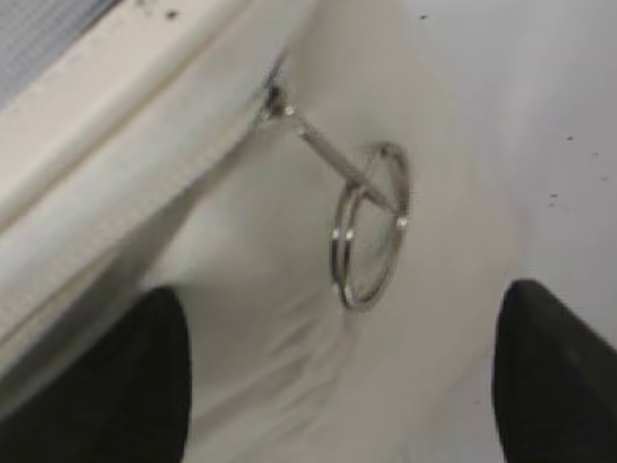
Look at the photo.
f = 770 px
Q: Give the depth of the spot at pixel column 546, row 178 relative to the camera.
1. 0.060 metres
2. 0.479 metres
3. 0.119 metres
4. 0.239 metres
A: 4
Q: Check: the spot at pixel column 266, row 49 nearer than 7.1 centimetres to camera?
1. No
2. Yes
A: 1
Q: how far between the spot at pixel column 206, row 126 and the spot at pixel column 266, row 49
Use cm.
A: 1.5 centimetres
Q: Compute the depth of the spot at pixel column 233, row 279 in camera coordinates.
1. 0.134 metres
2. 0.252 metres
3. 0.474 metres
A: 1
